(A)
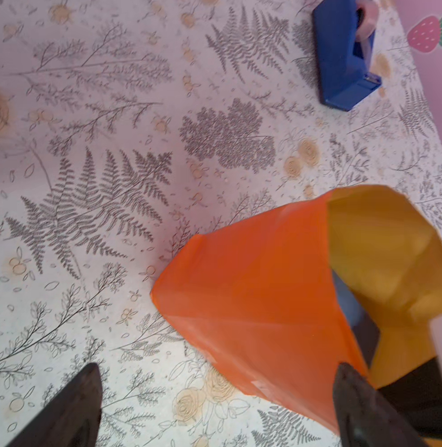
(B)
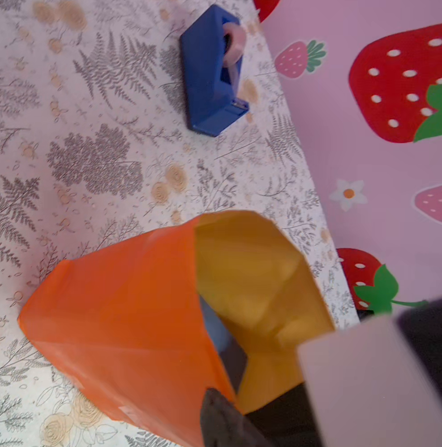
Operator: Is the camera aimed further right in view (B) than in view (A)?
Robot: yes
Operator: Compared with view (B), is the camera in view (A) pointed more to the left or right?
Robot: left
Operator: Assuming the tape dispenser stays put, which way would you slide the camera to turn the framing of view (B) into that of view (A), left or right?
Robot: left
